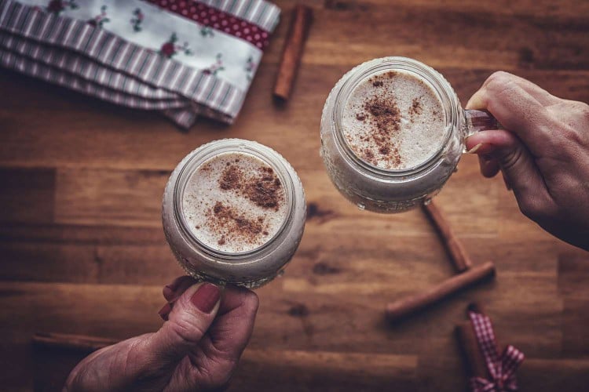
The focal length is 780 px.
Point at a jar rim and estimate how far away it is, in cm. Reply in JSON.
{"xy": [395, 66], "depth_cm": 49.2}
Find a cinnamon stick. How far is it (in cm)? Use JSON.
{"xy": [439, 292], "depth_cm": 62.6}
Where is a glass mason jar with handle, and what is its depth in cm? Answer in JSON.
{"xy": [396, 179], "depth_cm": 47.5}
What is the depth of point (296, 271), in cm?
63.1
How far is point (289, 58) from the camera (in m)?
0.630
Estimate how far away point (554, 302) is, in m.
0.639
